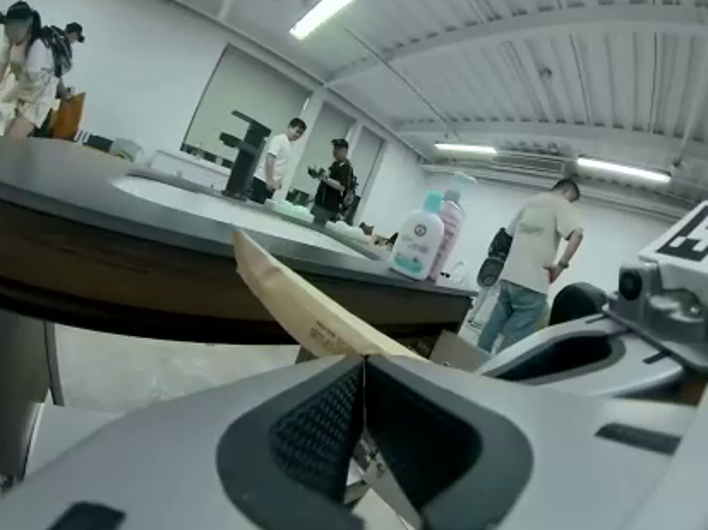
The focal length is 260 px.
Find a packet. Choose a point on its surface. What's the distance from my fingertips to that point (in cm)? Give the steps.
Where the fingertips would meet: pixel (372, 350), depth ≈ 11.0 cm
Packet: pixel (300, 299), depth ≈ 11.8 cm
Ahead = object depth - fingertip depth = 11.8 - 11.0 = 0.8 cm
Right of the fingertips ≈ -3.3 cm
Down from the fingertips ≈ -2.2 cm
Distance = √(ahead² + right² + down²) = √(0.8² + (-3.3)² + (-2.2)²) = 4.0 cm
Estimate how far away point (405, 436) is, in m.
0.077
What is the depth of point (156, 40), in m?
2.430
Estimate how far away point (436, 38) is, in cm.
221.3
